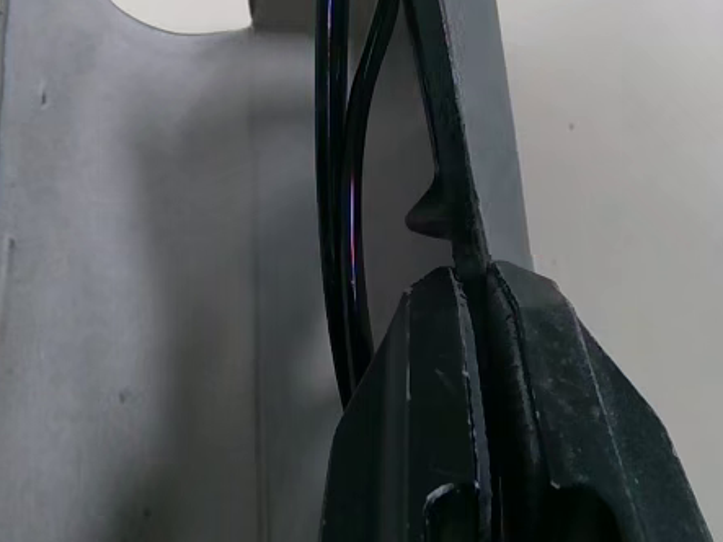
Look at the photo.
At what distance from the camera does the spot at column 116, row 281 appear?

4.9 inches.

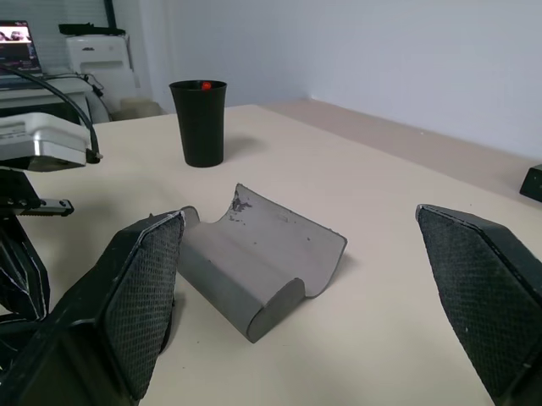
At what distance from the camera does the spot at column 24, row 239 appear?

8.4 inches.

